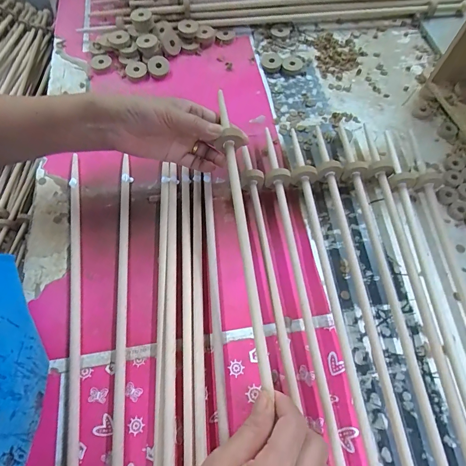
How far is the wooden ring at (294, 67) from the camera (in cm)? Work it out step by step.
Edge pixels: (281, 66), (304, 66)
Real size ≈ 3.8 cm
Apparent size = 304 − 281 = 23 px
Focal length ≈ 320 px
Depth = focal length × real size / apparent size = 320 × 3.8 / 23 = 52.9 cm
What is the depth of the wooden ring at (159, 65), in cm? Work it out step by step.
Edge pixels: (158, 55), (158, 79)
Real size ≈ 3.9 cm
Apparent size = 79 − 55 = 24 px
Depth = focal length × real size / apparent size = 320 × 3.9 / 24 = 52.0 cm
